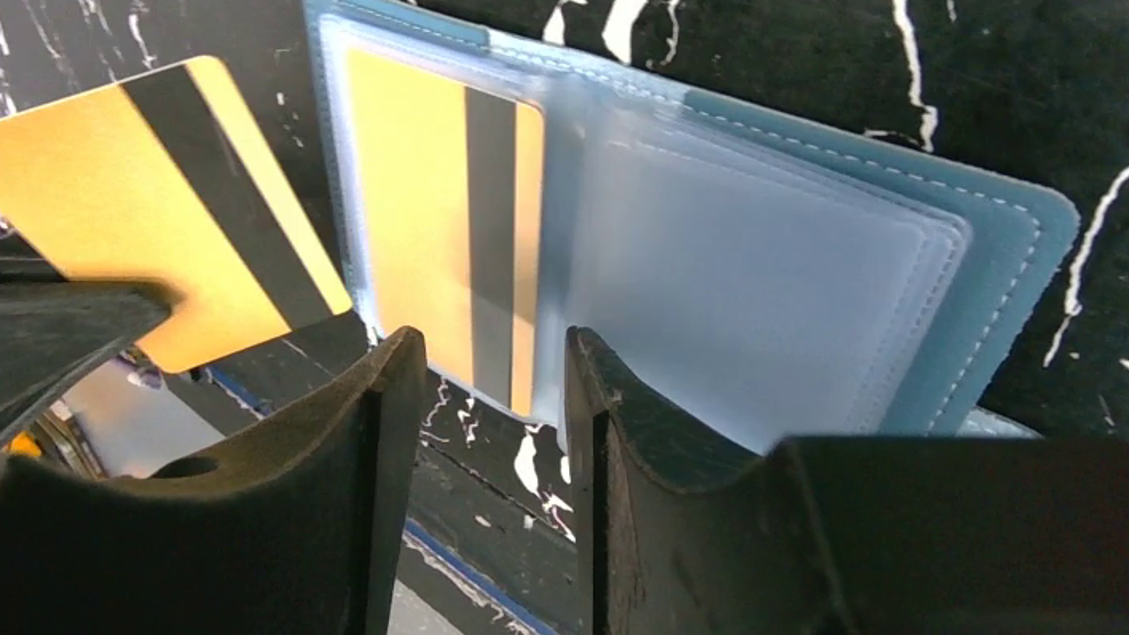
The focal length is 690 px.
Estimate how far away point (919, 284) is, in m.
0.11
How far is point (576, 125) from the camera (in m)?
0.13
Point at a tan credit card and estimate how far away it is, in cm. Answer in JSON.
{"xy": [128, 173], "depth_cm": 14.1}
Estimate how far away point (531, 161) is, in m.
0.14
